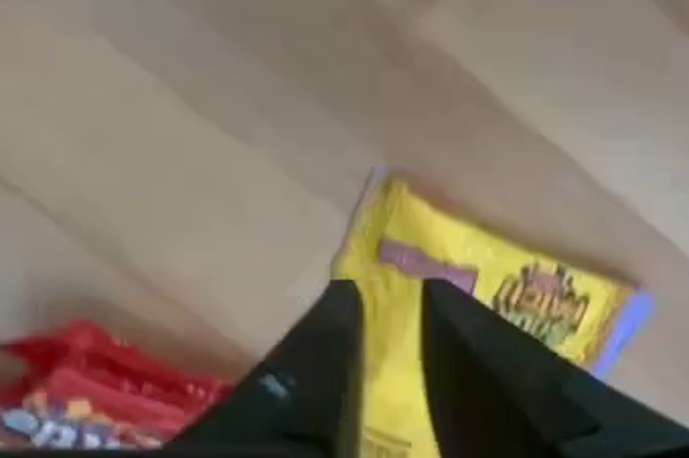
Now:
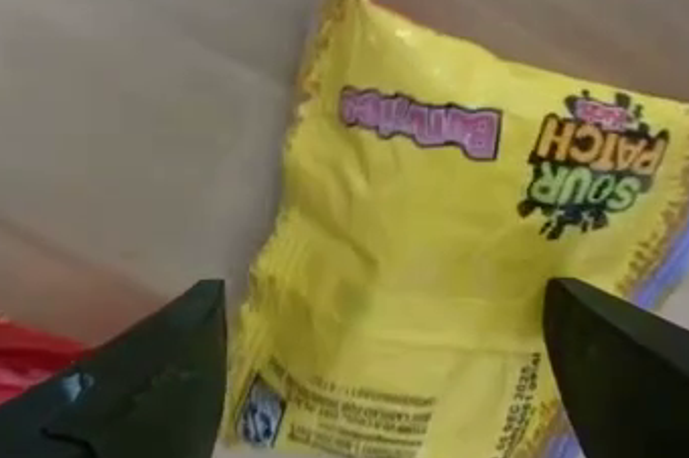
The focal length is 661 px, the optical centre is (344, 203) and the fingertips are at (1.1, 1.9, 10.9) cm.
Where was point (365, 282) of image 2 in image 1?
[378, 358]
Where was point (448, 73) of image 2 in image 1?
[450, 240]
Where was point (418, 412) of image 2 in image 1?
[398, 450]
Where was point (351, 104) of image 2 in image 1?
[385, 247]
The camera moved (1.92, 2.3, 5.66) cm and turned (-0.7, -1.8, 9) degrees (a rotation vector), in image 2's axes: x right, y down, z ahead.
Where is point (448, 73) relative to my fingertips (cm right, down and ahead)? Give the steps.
Same point in image 1: (450, 240)
Lens distortion: small
With the camera's turn undone = (450, 240) rotated by (0.7, 1.8, -9) degrees = (475, 213)
Parallax in y = 213 - 73 = 140 px
Pixels from centre = 213 - 203 = 10 px
Depth = (focal length × move down - pixels from centre × move ahead) / parallax = (661 × 2.3 - 10 × 5.66) / 140 = (1520.3 - 56.6) / 140 = 1463.7 / 140 = 10.5 cm
Right of the camera = (x - centre x) × depth / focal length = (448 - 344) × 10.5 / 661 = 1.7 cm
Down from the camera = (y - centre y) × depth / focal length = (73 - 203) × 10.5 / 661 = -2.1 cm
From the fingertips = (right, down, depth) - fingertips = (1.7, -2.1, 10.5) - (1.1, 1.9, 10.9) = (0.6, -4.0, -0.4) cm
Would the fingertips close on that exact spot? no
